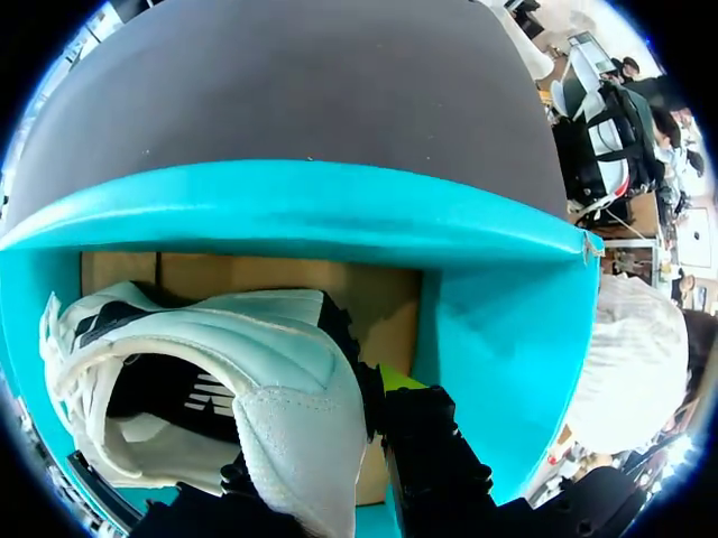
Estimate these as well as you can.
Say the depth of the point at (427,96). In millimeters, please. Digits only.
179
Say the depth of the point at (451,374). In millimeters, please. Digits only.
123
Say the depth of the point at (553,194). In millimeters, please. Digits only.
211
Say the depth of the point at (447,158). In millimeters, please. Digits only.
183
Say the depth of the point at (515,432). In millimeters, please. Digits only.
64
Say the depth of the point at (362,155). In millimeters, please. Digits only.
171
